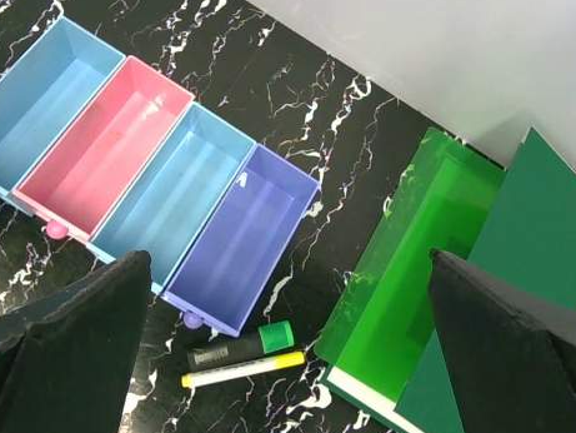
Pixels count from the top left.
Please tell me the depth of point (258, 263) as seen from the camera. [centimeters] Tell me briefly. The image puts point (258, 263) at a depth of 52.1 cm.
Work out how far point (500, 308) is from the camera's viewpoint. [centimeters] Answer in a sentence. The estimated depth of point (500, 308) from the camera is 9.8 cm.
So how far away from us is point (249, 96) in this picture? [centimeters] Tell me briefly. By my estimate, point (249, 96) is 56.3 cm from the camera.
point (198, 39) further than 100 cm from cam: No.
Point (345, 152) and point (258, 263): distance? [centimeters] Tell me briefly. The estimated distance from point (258, 263) to point (345, 152) is 17.1 cm.
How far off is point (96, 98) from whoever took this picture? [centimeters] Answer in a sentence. From the viewpoint of this photo, point (96, 98) is 44.8 cm away.
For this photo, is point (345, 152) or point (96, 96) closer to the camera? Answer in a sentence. From the camera's viewpoint, the closer of point (345, 152) and point (96, 96) is point (96, 96).
